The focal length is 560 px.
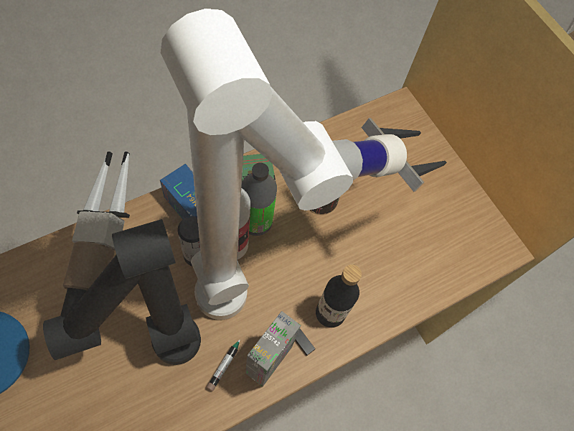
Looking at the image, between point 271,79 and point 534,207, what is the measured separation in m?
1.424

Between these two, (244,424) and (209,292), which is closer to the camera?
(209,292)

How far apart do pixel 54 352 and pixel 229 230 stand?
0.376 m

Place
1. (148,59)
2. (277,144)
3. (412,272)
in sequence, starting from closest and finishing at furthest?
(277,144) < (412,272) < (148,59)

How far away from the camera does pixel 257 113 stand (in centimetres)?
52.9

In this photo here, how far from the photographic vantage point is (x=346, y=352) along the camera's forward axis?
108.3 centimetres

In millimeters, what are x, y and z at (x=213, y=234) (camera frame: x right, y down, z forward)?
(-101, 26, 775)

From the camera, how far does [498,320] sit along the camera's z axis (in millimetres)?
1959

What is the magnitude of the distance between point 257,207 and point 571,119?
56.6 cm

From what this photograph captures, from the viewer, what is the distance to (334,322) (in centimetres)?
106.9

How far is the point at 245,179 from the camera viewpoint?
1043 millimetres

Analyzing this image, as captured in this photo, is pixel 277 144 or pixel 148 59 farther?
pixel 148 59

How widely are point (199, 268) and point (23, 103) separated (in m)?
1.574

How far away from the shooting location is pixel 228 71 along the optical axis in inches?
18.67

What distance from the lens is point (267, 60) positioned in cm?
236.6

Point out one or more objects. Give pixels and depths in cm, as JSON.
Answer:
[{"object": "block", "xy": [304, 343], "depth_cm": 107.4}, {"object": "box", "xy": [271, 348], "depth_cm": 90.9}, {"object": "marker", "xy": [223, 366], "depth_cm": 103.8}, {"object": "bottle", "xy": [339, 297], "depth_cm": 96.1}]

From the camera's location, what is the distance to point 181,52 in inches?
19.37

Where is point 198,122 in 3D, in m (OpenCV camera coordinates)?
(-0.078, -0.082, 0.499)
